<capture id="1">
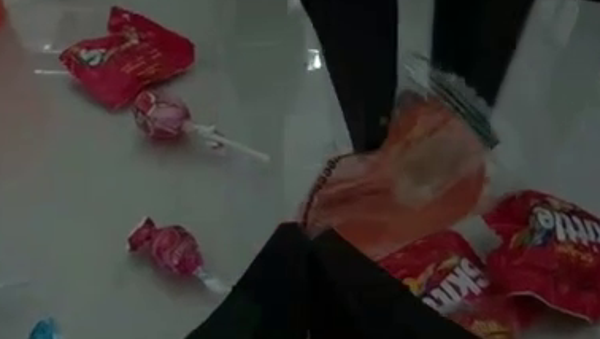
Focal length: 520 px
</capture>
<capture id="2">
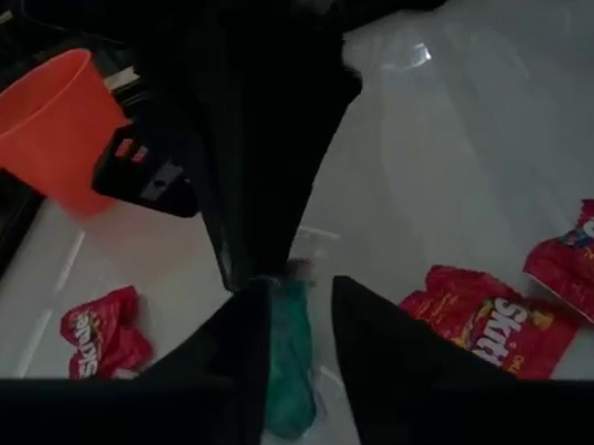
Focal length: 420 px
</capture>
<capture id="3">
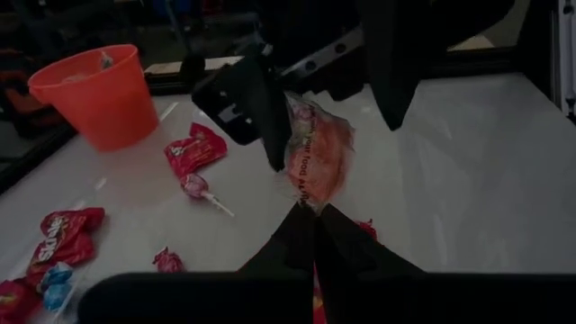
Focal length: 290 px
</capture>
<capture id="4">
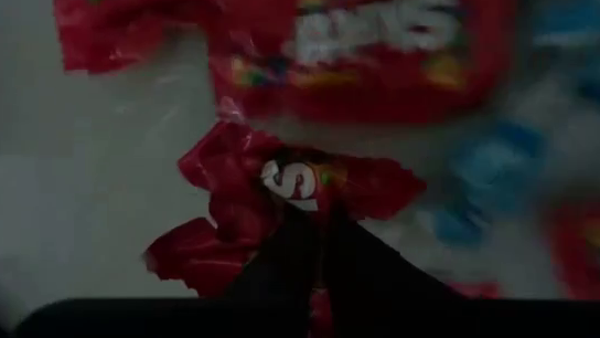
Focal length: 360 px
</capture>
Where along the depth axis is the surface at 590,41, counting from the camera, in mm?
84 mm

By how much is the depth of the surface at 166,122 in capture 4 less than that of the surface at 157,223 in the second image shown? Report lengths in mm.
251 mm

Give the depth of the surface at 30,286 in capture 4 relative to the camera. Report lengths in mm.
162 mm

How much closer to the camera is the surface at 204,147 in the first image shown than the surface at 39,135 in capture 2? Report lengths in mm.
58 mm

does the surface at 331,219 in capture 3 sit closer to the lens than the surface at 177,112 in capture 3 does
Yes

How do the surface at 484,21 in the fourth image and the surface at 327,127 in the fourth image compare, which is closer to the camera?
The surface at 484,21 in the fourth image

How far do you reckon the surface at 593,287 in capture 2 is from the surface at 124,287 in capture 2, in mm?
291 mm

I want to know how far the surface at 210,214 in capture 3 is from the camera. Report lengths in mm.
312 mm

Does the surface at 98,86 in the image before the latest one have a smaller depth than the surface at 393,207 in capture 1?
No

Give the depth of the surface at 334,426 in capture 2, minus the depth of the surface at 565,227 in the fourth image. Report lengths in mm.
106 mm

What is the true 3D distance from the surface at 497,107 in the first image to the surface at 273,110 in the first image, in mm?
142 mm

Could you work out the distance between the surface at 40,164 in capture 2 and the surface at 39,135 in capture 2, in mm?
33 mm

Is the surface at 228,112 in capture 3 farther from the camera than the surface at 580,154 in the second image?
No

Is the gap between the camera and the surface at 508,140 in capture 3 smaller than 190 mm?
No

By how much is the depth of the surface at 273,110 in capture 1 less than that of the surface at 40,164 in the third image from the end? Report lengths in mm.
50 mm

